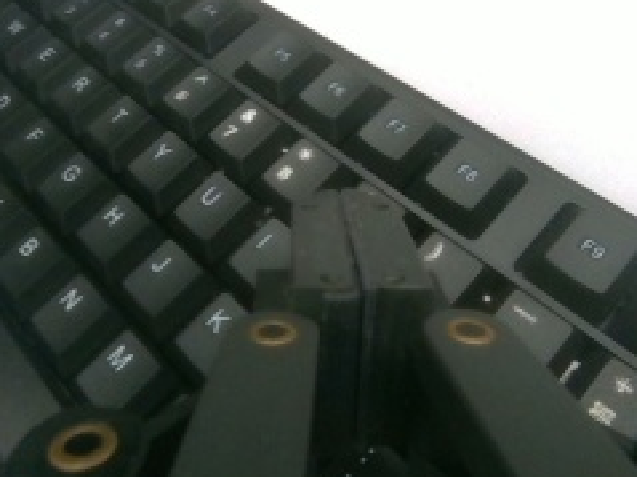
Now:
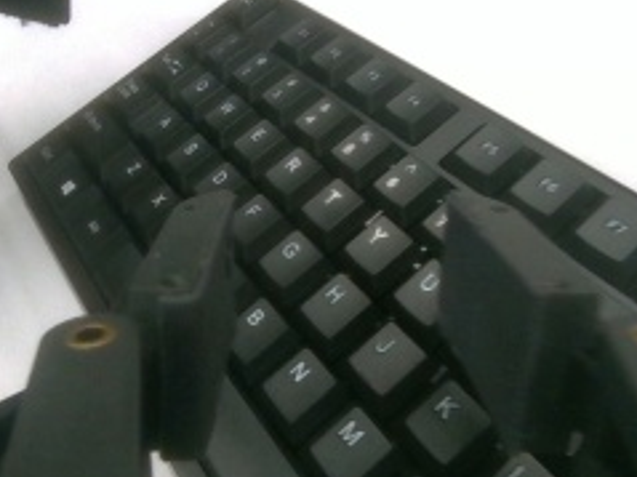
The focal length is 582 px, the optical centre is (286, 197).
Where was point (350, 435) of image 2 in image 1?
[118, 360]
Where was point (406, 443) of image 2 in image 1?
[176, 362]
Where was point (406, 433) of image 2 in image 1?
[175, 351]
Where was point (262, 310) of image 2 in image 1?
[36, 239]
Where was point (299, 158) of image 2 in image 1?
[88, 77]
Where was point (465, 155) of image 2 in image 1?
[256, 63]
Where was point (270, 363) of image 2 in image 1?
[42, 296]
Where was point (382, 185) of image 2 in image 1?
[170, 98]
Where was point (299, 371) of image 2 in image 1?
[71, 299]
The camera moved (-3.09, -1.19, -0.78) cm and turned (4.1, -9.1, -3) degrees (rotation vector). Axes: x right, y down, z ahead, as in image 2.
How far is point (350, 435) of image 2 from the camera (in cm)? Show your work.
Match in image 1: (118, 360)
Lens distortion: small
Corrected for the turn = (118, 360) rotated by (-4.1, 9.1, 3) degrees = (203, 393)
Parallax in x = 203 - 350 = -147 px
Pixels from centre = 203 - 286 = -83 px
Depth = (focal length * move right - pixels from centre * move ahead) / parallax = (582 * (-3.09) - (-83) * (-0.78)) / (-147) = (-1798.38 - 64.74) / (-147) = -1863.12 / (-147) = 12.7 cm
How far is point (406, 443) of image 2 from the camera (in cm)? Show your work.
Match in image 1: (176, 362)
Lens distortion: small
Corrected for the turn = (176, 362) rotated by (-4.1, 9.1, 3) degrees = (259, 401)
Parallax in x = 259 - 406 = -147 px
Pixels from centre = 259 - 286 = -27 px
Depth = (focal length * move right - pixels from centre * move ahead) / parallax = (582 * (-3.09) - (-27) * (-0.78)) / (-147) = (-1798.38 - 21.06) / (-147) = -1819.44 / (-147) = 12.4 cm
